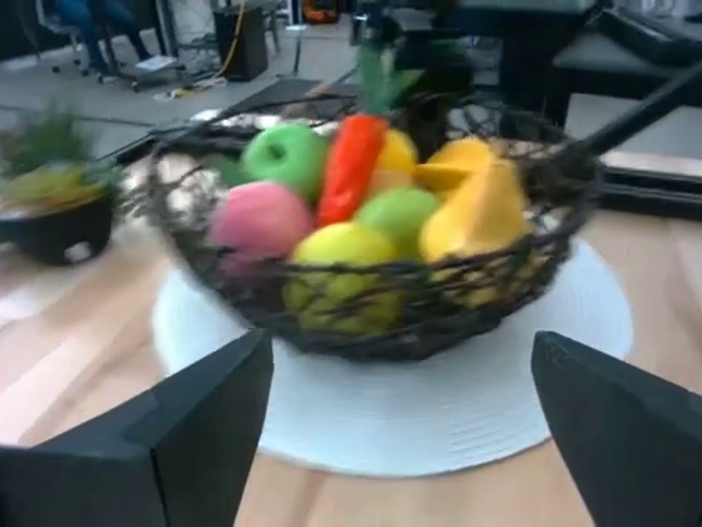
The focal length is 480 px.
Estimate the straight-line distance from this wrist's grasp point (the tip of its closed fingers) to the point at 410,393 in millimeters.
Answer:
216

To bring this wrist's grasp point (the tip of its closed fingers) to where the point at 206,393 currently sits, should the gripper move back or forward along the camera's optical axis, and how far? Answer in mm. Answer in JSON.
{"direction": "back", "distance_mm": 36}

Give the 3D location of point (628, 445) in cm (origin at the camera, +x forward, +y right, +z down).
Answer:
(7.3, 4.4, 2.9)

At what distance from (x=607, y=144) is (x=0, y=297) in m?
0.58

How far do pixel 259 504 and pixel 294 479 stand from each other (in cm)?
2.3

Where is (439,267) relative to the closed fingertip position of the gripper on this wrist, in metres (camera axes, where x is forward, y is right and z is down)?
(0.140, 0.034, -0.018)

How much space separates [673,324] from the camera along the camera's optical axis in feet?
1.16

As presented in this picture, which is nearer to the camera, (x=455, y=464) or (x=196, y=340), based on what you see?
(x=455, y=464)

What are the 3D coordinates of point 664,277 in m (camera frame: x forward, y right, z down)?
(0.400, 0.271, 0.012)

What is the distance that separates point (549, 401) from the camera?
0.10m

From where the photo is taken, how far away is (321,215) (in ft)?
1.14

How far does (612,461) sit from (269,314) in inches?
9.05

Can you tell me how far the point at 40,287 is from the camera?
0.43 m

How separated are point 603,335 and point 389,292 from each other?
19.0 centimetres

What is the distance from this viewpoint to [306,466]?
0.916ft

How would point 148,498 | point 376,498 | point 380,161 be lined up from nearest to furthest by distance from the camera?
point 148,498, point 376,498, point 380,161

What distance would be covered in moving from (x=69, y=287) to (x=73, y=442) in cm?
43.5

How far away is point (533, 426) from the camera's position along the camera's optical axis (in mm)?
289

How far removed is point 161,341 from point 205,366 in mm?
315

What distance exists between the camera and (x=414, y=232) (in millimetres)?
310

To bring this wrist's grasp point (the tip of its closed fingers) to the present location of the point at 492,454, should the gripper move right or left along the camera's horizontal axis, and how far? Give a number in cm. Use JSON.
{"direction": "right", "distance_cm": 7.1}

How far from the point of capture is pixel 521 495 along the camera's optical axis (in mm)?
258

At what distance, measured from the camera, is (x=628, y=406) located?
72 millimetres

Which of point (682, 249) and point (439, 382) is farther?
point (682, 249)

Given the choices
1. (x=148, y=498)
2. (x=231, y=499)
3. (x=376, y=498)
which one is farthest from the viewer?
(x=376, y=498)

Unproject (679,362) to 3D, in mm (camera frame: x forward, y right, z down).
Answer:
(323, 230, 69)

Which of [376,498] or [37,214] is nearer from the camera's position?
[376,498]
